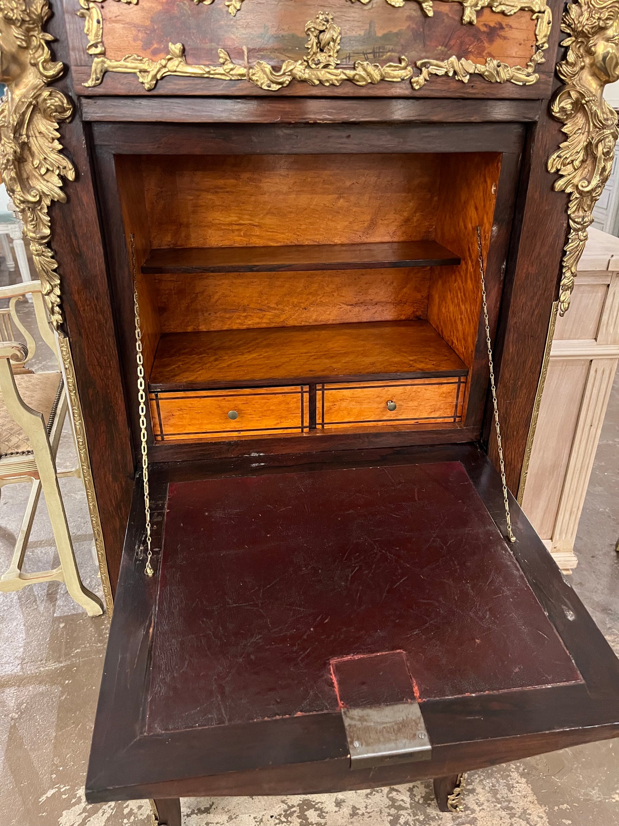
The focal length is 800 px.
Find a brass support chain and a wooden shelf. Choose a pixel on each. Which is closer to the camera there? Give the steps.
Brass support chain: at (141, 406), depth ≈ 104.7 cm
Wooden shelf: at (300, 259), depth ≈ 118.7 cm
Depths: 104.7 < 118.7
Closer to the camera: brass support chain
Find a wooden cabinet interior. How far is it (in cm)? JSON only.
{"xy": [307, 287], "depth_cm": 136.0}
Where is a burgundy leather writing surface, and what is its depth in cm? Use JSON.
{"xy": [338, 594], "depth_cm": 94.8}
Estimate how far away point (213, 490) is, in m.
1.120
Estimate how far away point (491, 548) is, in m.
1.014
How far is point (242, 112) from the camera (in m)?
0.962
